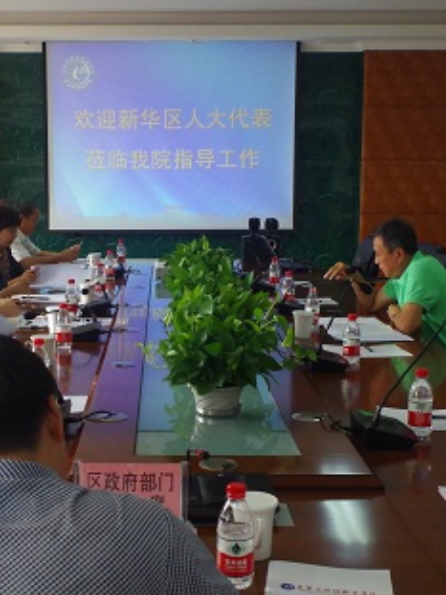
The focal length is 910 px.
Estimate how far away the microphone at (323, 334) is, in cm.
317.4
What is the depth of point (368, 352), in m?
3.484
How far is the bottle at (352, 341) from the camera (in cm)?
326.1
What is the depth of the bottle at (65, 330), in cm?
343.3
